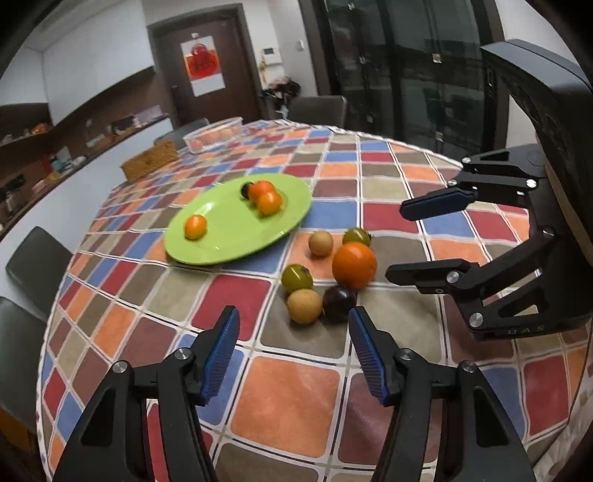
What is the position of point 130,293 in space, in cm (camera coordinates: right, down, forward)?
(-22.1, 5.5, 24.6)

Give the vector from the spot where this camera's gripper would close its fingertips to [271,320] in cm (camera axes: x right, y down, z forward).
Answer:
(-2.0, 2.3, 5.8)

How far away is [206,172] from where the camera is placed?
0.547 metres

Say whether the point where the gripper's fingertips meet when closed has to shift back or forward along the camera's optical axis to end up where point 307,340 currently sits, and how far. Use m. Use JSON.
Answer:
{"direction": "forward", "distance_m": 0.038}

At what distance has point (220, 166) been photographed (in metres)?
0.554

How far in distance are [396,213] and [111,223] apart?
666 mm

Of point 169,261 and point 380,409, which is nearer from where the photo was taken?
point 380,409

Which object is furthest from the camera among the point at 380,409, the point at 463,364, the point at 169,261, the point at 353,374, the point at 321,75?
the point at 321,75

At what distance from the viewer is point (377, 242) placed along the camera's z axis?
23.6 cm

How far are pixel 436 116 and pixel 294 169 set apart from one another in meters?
1.196

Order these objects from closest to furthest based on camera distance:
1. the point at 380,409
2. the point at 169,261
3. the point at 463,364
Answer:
the point at 463,364, the point at 380,409, the point at 169,261

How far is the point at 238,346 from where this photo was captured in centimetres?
17.4

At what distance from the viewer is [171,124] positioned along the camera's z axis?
1515mm

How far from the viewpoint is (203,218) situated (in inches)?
11.68

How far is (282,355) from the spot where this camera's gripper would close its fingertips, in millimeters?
55

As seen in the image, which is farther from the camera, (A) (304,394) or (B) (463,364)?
(A) (304,394)

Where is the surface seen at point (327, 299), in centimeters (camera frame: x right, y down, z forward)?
(2.5, 3.6, 17.4)

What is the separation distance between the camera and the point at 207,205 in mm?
356

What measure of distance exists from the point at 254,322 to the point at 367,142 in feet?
1.685

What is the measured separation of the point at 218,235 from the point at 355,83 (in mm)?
1832

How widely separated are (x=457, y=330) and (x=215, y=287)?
23.3cm

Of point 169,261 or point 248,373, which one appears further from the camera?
point 169,261

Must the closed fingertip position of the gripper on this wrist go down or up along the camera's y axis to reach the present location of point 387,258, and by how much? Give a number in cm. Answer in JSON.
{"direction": "up", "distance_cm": 2.8}

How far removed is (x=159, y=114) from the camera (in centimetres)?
150.4

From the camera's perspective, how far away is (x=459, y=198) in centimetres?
12.1

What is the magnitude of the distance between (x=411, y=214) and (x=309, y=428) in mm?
168

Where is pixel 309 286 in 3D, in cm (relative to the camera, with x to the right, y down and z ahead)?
(1.3, 2.9, 19.1)
